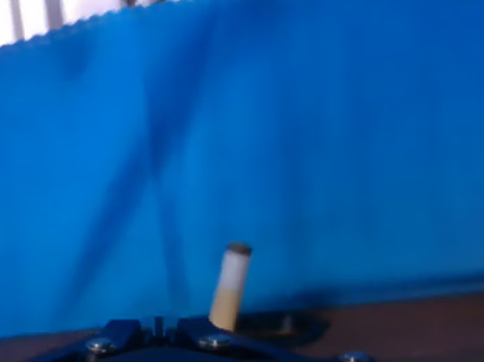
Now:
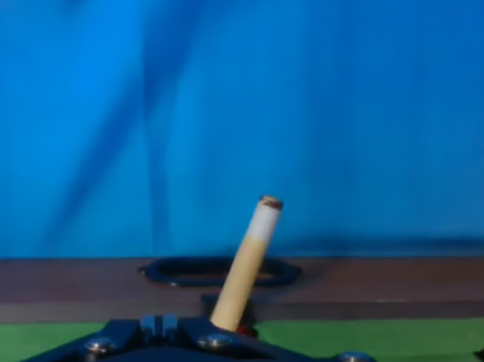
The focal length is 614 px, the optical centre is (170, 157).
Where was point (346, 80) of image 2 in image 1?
[356, 123]
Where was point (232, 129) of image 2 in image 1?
[244, 182]
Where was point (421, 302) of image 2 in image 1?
[459, 352]
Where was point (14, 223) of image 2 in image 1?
[30, 298]
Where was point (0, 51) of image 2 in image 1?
[3, 124]
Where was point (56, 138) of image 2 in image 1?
[66, 206]
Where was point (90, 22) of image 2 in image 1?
[91, 87]
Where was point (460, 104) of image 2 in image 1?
[474, 136]
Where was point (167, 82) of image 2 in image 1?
[173, 140]
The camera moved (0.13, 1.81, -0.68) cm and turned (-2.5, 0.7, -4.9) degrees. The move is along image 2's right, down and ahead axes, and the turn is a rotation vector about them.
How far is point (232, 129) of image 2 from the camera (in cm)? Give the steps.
Match in image 1: (244, 182)
Lens distortion: small
Without the rotation = (244, 182) rotated by (2.5, -0.7, 4.9) degrees = (235, 161)
Disparity in y = 161 - 129 = 32 px
Pixels from centre = 161 - 157 = 4 px
Depth = (focal length * move down - pixels from centre * move ahead) / disparity = (614 * 1.81 - 4 * (-0.68)) / 32 = (1111.34 - (-2.72)) / 32 = 1114.06 / 32 = 34.8 cm
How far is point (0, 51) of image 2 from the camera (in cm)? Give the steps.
Match in image 1: (3, 124)
Lens distortion: small
Without the rotation = (3, 124) rotated by (2.5, -0.7, 4.9) degrees = (-1, 82)
Disparity in y = 82 - 51 = 31 px
Pixels from centre = 82 - 157 = -75 px
Depth = (focal length * move down - pixels from centre * move ahead) / disparity = (614 * 1.81 - (-75) * (-0.68)) / 31 = (1111.34 - 51) / 31 = 1060.34 / 31 = 34.2 cm
